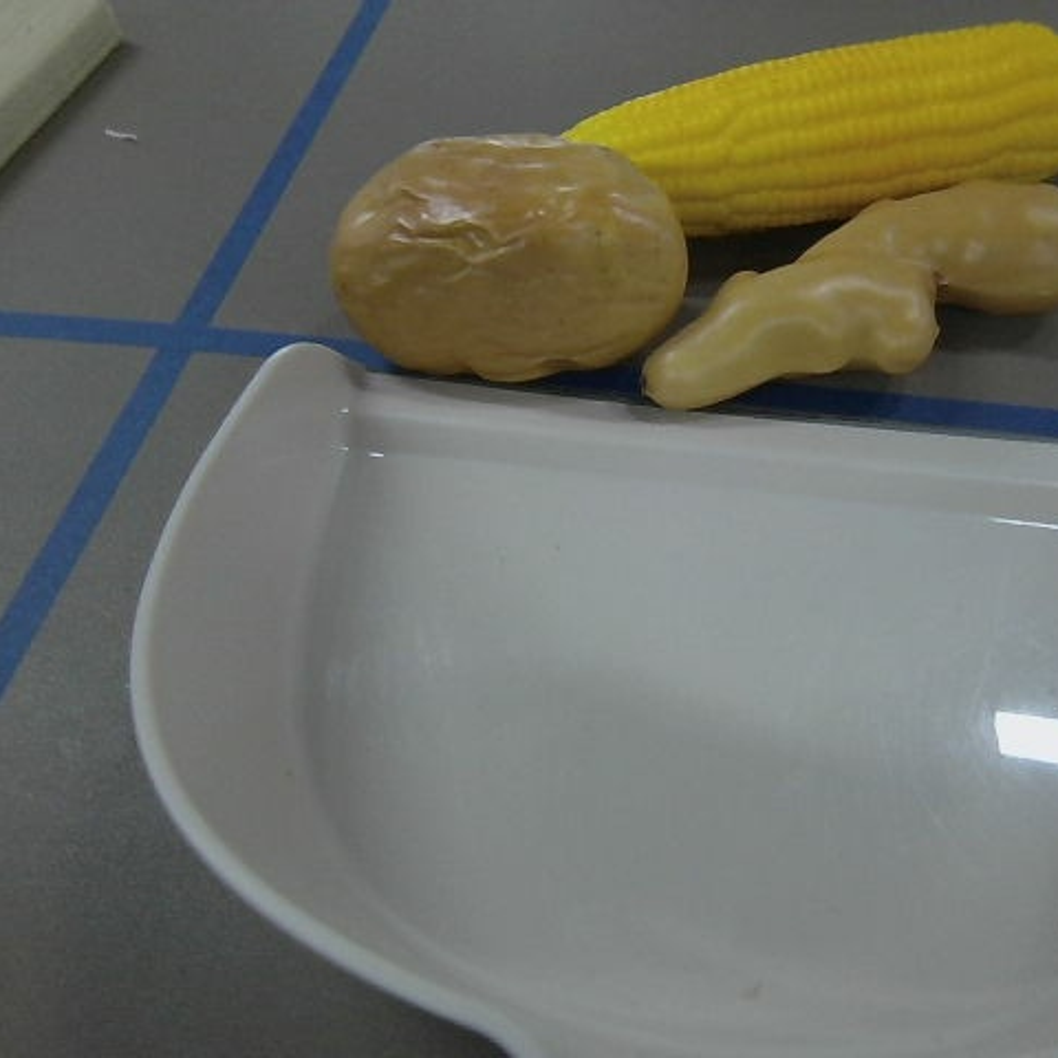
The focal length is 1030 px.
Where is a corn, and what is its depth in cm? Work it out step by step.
Location: (821, 133)
Edges: (848, 47), (877, 198)
Size in pixels = sqrt((877 - 848)^2 + (198 - 47)^2) = 154 px
Real size ≈ 4.3 cm
Depth = focal length * real size / size in pixels = 1030 * 4.3 / 154 = 28.8 cm
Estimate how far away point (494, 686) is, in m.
0.22
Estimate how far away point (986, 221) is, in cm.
27.7
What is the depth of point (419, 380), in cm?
27.6
